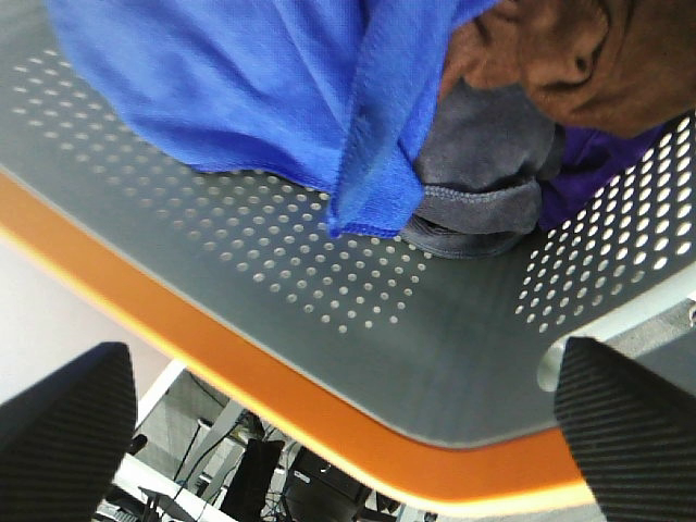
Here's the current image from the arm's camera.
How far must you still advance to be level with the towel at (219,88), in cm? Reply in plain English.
The towel at (219,88) lies ahead of the gripper tips, along the gripper axis, by 19.5 centimeters.
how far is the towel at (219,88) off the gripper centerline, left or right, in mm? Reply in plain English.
Lining my fingers up with the towel at (219,88) takes a sideways move of 64 millimeters to the left.
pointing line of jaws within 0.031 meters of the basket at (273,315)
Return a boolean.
false
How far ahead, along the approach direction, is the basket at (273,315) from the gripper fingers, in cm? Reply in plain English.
The basket at (273,315) lies ahead of the gripper tips, along the gripper axis, by 13.4 centimeters.
